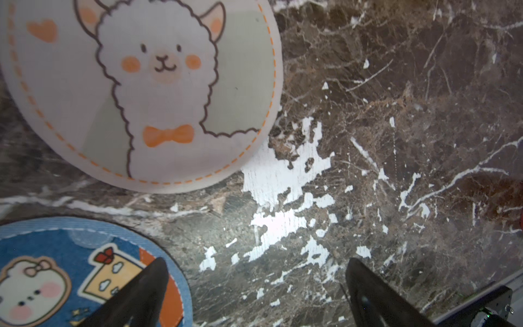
Q1. Robot: what's my move to the alpaca coaster at (158,84) in my own frame, on all axes, in inches?
A1. left by 2.8, up by 3.0, forward by 3.1

